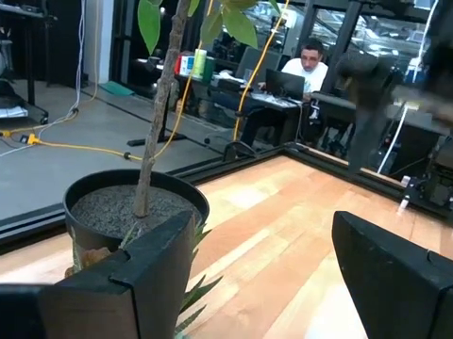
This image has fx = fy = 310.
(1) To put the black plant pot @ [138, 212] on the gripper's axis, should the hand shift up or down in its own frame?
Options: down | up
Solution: down
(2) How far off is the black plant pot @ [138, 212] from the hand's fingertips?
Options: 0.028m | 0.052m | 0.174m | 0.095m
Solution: 0.174m
